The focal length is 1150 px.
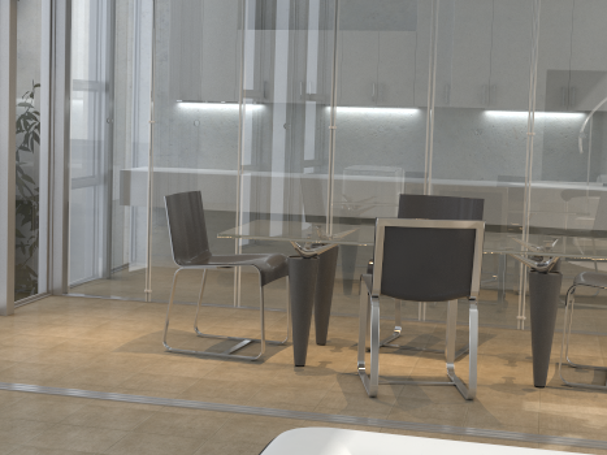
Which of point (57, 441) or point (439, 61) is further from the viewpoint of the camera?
point (439, 61)

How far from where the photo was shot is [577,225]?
7775 mm

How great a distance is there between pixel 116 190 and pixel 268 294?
4.47 ft

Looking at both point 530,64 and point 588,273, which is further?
point 530,64

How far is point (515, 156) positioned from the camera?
7797 mm

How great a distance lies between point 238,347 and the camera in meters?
6.92

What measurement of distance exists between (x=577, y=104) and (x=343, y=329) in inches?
84.1

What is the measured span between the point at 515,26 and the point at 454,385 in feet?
8.87

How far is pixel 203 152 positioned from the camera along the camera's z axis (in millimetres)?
8263

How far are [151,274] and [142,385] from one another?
2.52 meters

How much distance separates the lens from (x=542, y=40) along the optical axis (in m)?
7.69

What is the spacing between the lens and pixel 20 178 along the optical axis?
8021mm

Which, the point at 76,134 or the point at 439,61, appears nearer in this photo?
the point at 439,61

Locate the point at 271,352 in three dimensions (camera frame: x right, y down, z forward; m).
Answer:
(-0.20, 0.74, 6.85)

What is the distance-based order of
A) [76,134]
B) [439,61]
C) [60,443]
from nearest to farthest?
[60,443], [439,61], [76,134]

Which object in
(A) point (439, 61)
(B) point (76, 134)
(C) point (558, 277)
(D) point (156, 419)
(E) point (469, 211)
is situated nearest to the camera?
(D) point (156, 419)

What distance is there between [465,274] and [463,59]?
95.7 inches

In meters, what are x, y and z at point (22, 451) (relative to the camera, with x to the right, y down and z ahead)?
(-1.16, 0.93, 4.73)

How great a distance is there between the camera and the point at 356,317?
26.7ft

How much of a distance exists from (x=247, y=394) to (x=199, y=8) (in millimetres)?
3374

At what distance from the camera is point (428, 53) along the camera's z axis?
25.9 feet

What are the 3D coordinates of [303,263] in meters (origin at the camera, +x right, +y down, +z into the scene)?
(0.00, 0.20, 6.39)

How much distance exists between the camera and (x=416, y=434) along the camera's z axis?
17.2ft
